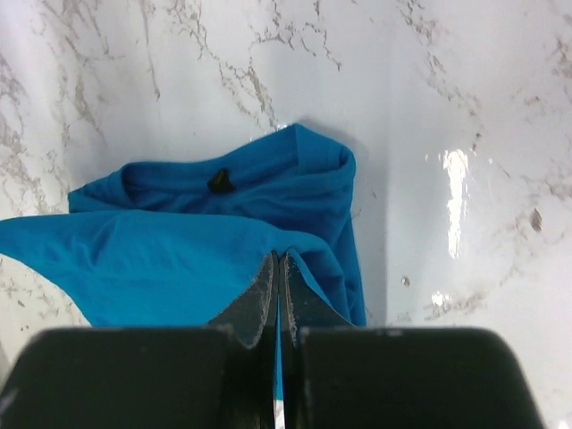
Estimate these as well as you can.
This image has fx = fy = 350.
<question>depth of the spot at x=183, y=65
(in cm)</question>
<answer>22.8</answer>
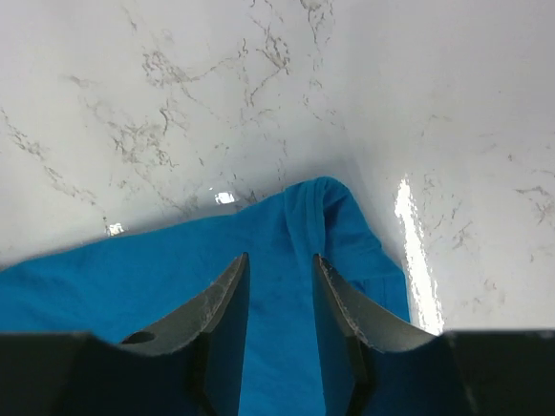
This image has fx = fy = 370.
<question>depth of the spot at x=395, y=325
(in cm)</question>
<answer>8.1</answer>
